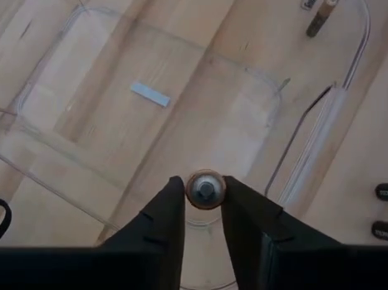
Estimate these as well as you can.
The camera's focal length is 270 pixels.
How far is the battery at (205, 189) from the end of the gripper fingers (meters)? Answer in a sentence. The gap from the gripper tips to the battery at (205, 189) is around 0.016 m.
